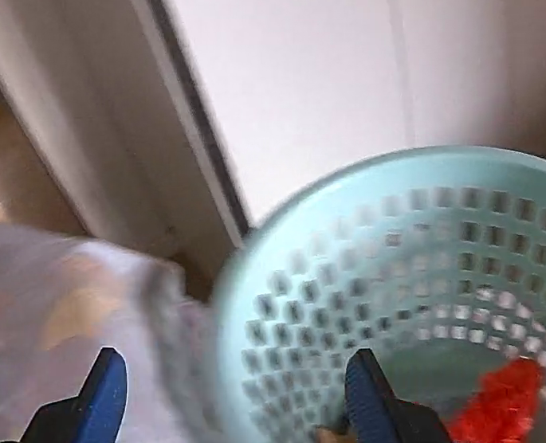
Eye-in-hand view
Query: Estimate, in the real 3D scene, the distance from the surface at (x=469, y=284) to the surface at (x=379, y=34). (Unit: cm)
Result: About 46.2 cm
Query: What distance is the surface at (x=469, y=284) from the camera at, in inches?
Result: About 15.1 in
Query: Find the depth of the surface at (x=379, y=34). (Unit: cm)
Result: About 70.1 cm
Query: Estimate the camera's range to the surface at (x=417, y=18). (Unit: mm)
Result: About 733 mm
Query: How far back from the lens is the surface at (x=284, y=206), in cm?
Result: About 32.4 cm
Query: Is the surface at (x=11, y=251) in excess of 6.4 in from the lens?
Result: Yes
